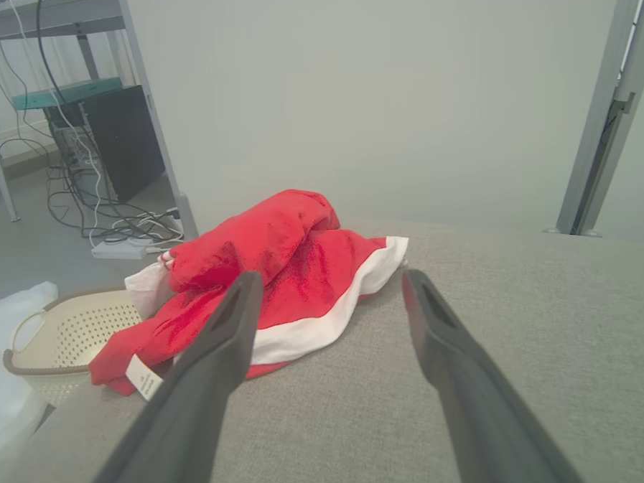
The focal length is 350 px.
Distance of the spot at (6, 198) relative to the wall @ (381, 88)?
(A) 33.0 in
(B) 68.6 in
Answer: (B)
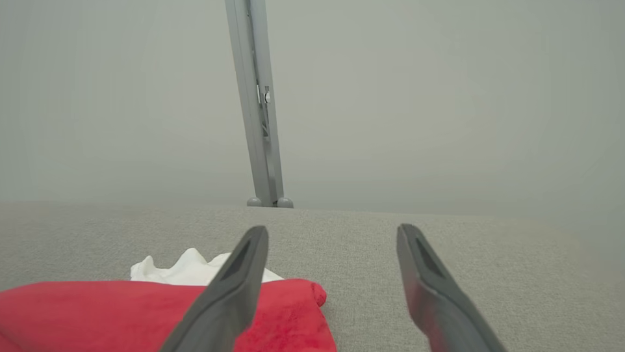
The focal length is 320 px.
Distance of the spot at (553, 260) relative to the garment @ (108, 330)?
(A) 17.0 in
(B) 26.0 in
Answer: (A)
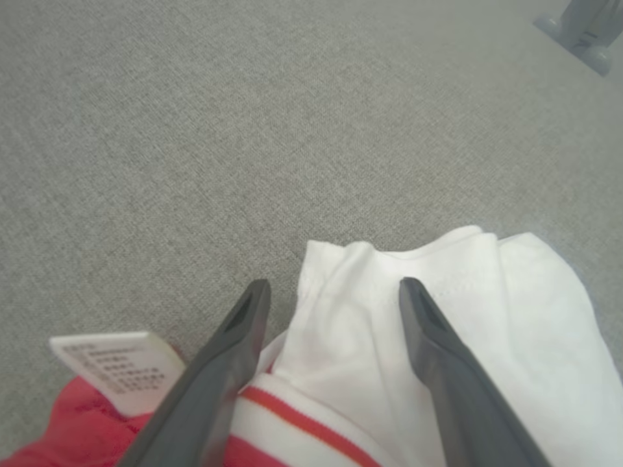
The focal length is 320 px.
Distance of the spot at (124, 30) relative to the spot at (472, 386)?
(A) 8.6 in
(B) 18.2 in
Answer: (A)
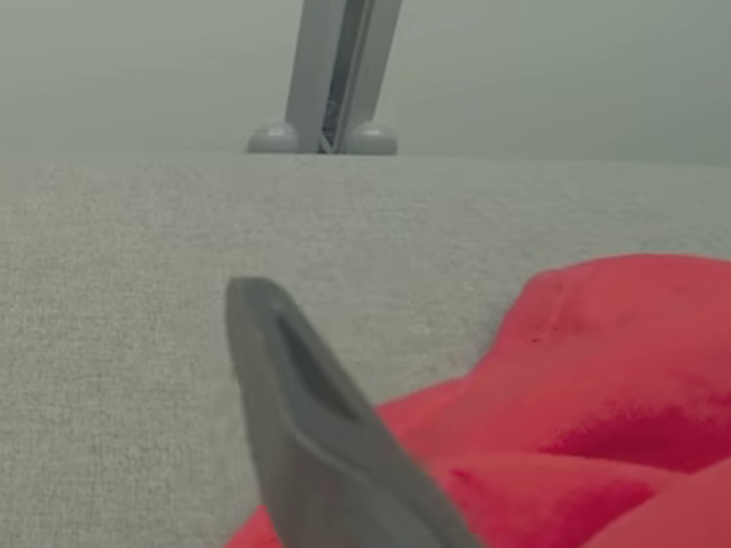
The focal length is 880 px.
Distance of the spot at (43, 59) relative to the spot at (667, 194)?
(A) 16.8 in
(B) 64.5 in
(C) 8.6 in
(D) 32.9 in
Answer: (A)
